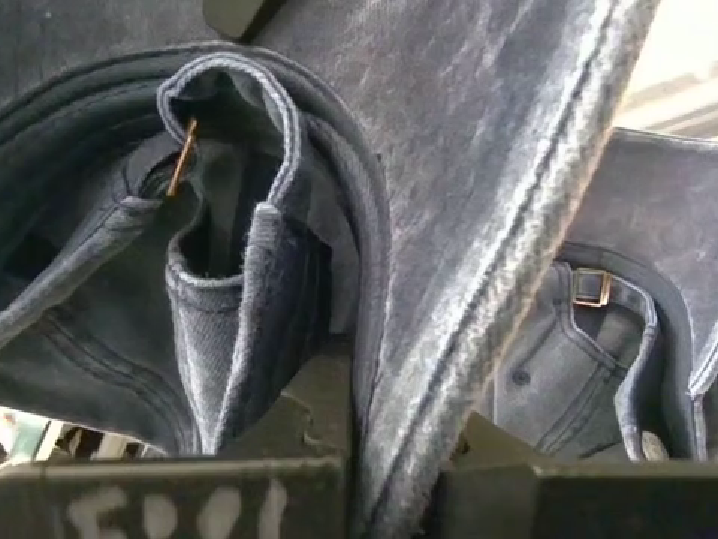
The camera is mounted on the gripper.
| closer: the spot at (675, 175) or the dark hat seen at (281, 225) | dark hat seen at (281, 225) |
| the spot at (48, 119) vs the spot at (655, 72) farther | spot at (655, 72) |
